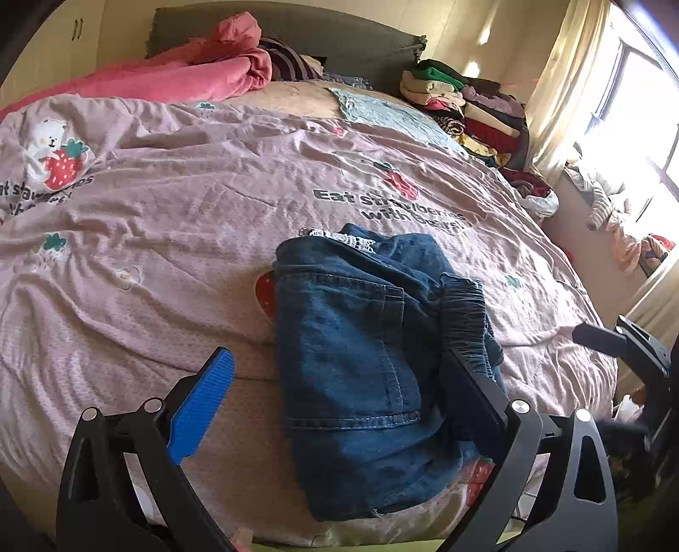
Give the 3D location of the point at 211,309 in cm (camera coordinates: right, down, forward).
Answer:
(-9.5, 2.3, 18.1)

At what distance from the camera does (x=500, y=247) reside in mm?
369

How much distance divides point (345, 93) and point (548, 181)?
154.3 cm

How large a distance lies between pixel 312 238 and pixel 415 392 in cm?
13.0

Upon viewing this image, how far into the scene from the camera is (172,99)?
1.358 ft

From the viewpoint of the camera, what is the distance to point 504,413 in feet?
0.205

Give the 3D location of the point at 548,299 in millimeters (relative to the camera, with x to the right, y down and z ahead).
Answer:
(333, 31, 312)

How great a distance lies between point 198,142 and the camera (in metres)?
0.333

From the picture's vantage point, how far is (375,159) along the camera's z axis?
0.444 meters

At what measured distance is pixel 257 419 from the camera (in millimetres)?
142

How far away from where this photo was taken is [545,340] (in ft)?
0.859

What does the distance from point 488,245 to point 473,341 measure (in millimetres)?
277

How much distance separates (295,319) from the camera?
0.514 feet

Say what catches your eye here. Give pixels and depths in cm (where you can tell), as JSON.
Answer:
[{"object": "folded blue pants", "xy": [361, 352], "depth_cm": 15.2}, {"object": "bed", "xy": [169, 204], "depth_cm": 23.9}, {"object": "sunlit window", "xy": [637, 106]}, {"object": "headboard", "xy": [296, 30]}]

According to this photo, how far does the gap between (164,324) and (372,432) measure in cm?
15.8

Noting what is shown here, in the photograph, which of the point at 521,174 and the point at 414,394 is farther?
the point at 521,174

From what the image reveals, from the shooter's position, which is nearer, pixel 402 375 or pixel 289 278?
pixel 402 375

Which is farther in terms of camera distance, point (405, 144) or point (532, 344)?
point (405, 144)
